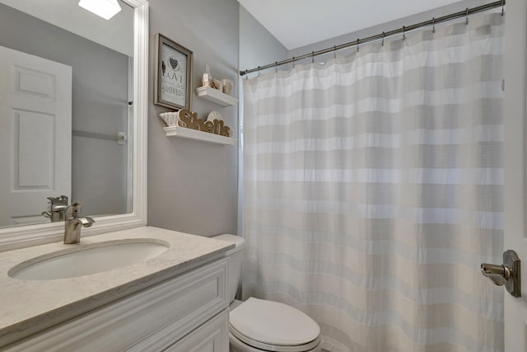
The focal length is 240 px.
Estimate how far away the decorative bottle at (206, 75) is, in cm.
149.5
